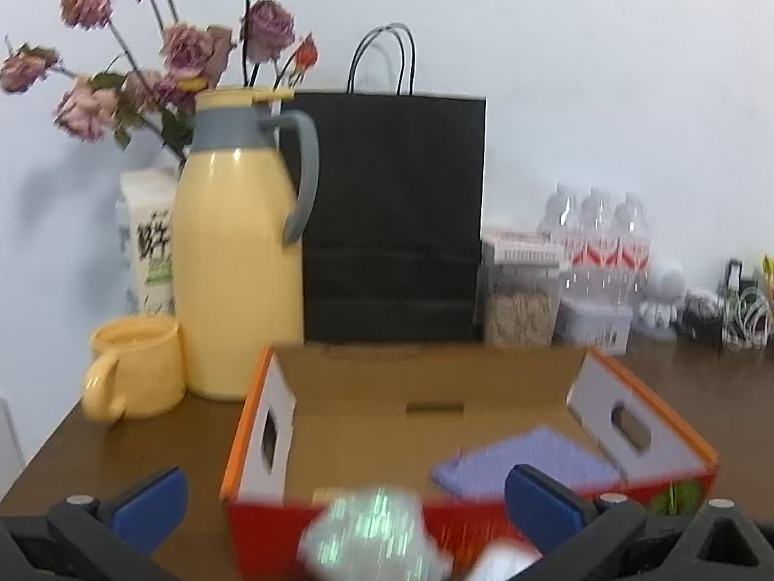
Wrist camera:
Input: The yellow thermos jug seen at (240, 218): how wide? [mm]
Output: 128 mm
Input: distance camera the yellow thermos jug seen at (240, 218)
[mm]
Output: 449 mm
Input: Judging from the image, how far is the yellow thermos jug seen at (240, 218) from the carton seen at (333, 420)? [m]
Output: 0.209 m
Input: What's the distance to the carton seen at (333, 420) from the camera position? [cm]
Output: 47.0 cm
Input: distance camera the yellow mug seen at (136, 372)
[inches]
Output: 17.7 in
